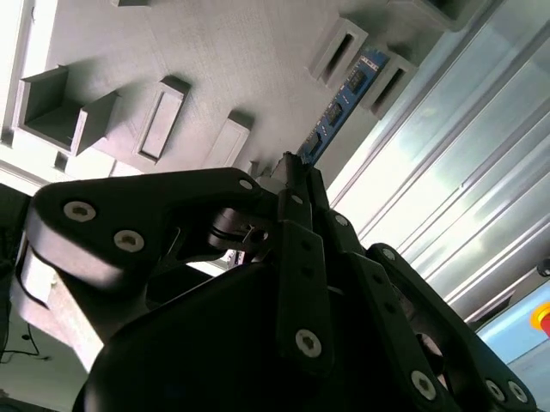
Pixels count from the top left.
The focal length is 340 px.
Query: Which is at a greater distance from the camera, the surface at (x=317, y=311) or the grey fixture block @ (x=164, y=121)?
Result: The grey fixture block @ (x=164, y=121)
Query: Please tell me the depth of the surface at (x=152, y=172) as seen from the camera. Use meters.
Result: About 0.256 m
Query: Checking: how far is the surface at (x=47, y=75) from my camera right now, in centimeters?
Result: About 20.2 cm
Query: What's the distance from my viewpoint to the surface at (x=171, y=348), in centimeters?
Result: About 6.1 cm
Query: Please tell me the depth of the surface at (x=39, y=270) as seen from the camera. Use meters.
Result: About 0.075 m
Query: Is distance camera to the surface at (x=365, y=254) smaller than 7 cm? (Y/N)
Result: N
